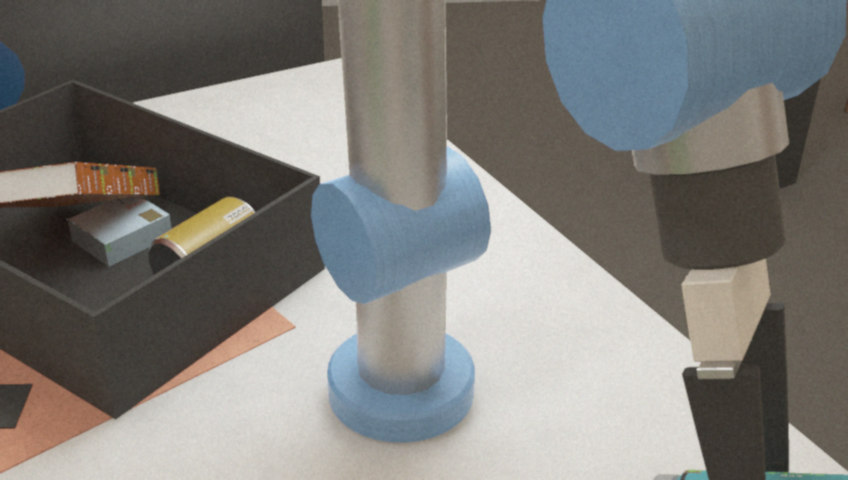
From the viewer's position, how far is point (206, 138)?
46.64 inches

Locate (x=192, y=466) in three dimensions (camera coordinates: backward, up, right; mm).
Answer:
(-925, -200, -204)

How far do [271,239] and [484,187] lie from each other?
35.2 centimetres

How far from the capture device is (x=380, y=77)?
2.585ft

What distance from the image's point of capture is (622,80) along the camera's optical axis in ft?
1.732

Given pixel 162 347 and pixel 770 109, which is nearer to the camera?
pixel 770 109

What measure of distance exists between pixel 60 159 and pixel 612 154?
1664 mm

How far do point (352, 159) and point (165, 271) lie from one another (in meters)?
0.232

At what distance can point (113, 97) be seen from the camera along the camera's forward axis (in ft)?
4.130

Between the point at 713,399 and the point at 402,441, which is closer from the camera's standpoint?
the point at 713,399

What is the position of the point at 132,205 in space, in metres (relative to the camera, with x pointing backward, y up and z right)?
(-1.218, 0.040, -0.338)

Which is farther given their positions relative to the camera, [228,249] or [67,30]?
[67,30]

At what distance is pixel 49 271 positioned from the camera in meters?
1.160

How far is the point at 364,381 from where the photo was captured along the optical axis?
0.968m

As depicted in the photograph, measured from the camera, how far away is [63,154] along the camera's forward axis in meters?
1.319

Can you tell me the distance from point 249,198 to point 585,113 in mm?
689

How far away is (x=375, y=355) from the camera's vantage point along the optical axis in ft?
3.072
